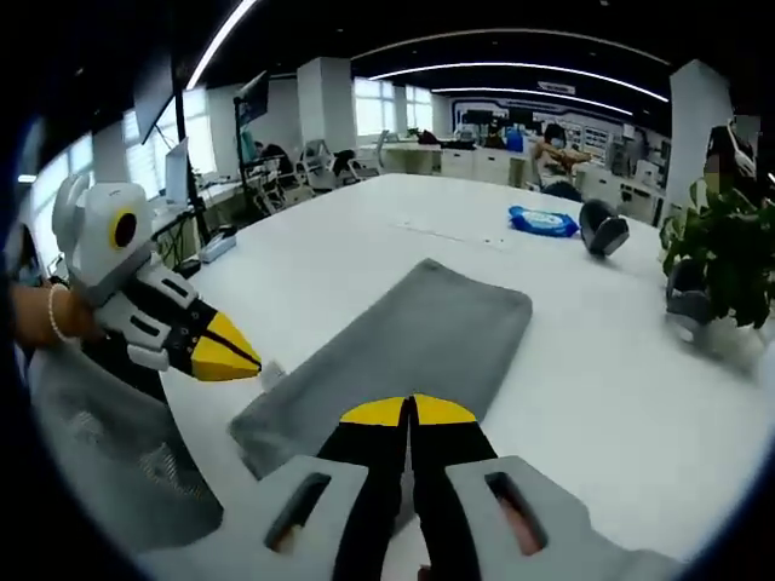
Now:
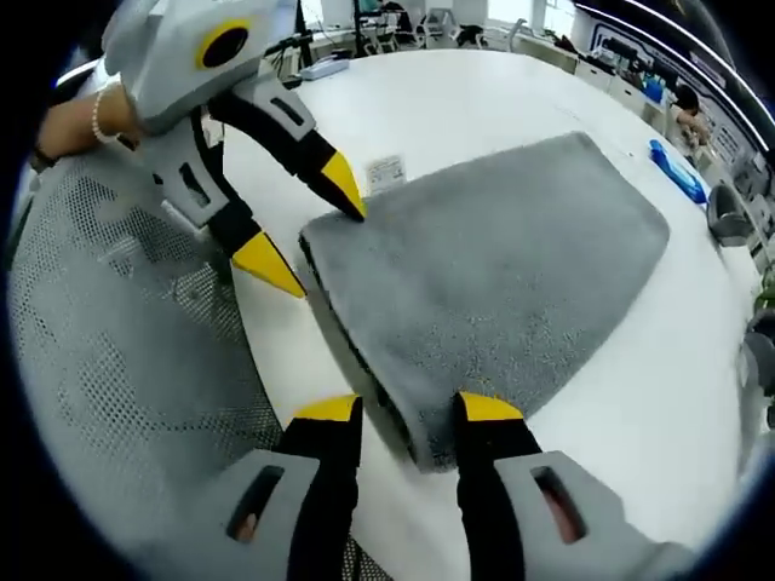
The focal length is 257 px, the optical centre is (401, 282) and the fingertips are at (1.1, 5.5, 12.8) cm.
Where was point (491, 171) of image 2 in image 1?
[356, 336]
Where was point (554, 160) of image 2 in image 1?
[408, 297]
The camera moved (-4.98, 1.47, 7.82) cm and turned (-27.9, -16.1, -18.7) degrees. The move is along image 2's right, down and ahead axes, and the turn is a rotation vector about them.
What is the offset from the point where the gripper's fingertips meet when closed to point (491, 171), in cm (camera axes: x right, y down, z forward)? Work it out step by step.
In image 1: (356, 336)
Lens distortion: too large to triangulate
Estimated depth ≈ 20.0 cm
Right of the camera ≈ 7.8 cm
Down from the camera ≈ -9.7 cm
From the fingertips = (right, down, depth) - fingertips = (7.8, -9.7, 20.0) - (1.1, 5.5, 12.8) = (6.7, -15.2, 7.2) cm
Is that point where the fingertips would close? no
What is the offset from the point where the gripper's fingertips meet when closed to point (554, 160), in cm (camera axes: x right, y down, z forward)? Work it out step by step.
In image 1: (408, 297)
Lens distortion: too large to triangulate
Estimated depth ≈ 21.3 cm
Right of the camera ≈ 16.1 cm
Down from the camera ≈ -12.9 cm
From the fingertips = (right, down, depth) - fingertips = (16.1, -12.9, 21.3) - (1.1, 5.5, 12.8) = (15.0, -18.4, 8.5) cm
Is that point where the fingertips would close? no
